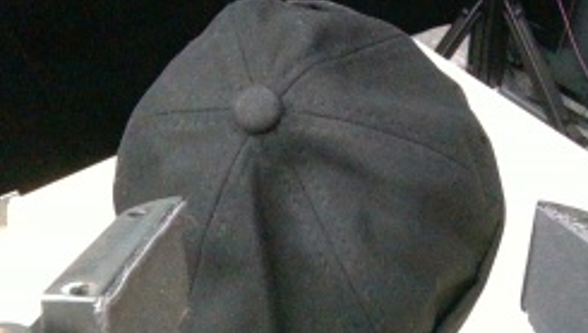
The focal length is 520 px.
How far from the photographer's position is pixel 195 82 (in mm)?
188

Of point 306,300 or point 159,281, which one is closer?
point 159,281

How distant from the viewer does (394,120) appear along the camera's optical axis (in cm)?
18.2

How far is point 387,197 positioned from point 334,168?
0.068 feet

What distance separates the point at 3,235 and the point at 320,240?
451mm

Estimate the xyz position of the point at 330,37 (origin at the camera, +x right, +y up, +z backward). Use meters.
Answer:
(0.014, 0.048, -0.197)

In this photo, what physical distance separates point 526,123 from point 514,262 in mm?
176

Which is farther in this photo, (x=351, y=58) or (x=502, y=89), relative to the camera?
(x=502, y=89)

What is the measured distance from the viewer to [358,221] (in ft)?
0.578

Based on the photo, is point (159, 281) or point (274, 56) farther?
point (274, 56)

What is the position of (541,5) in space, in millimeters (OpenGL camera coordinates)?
(661, 429, -1397)

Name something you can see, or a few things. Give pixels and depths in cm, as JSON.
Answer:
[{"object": "top button", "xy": [260, 106], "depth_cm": 17.0}, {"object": "cap", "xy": [313, 219], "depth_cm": 17.6}]

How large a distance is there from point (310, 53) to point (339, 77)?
1.3 centimetres

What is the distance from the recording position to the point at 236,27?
7.75 inches

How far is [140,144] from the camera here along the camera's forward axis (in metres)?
0.194

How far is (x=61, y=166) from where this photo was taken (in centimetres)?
124.3

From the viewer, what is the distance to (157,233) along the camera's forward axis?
0.084m

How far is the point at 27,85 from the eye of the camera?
3.603ft
